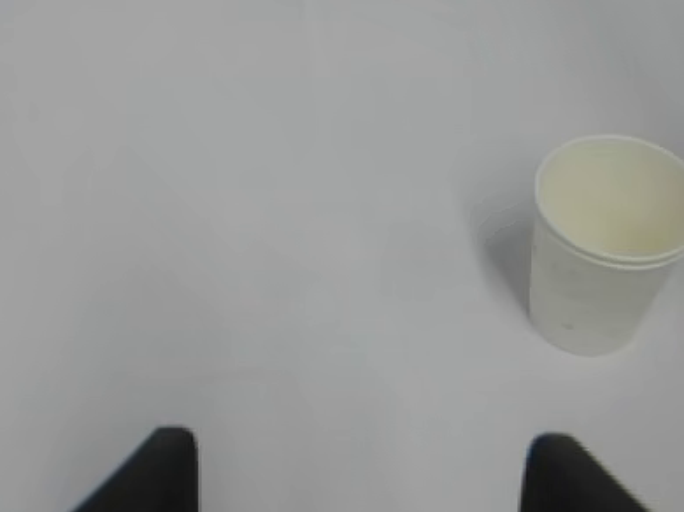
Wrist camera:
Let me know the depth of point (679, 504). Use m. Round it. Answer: ~0.34 metres
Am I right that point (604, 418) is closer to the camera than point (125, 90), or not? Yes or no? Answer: yes
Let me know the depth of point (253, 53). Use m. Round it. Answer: ~0.53 metres
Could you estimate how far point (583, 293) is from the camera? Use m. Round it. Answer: ~0.35 metres
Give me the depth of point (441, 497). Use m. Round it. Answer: ~0.35 metres
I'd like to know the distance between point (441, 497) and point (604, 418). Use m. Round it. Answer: ~0.08 metres
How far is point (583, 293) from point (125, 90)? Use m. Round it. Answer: ~0.30 metres
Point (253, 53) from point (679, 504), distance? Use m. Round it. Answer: ~0.34 metres
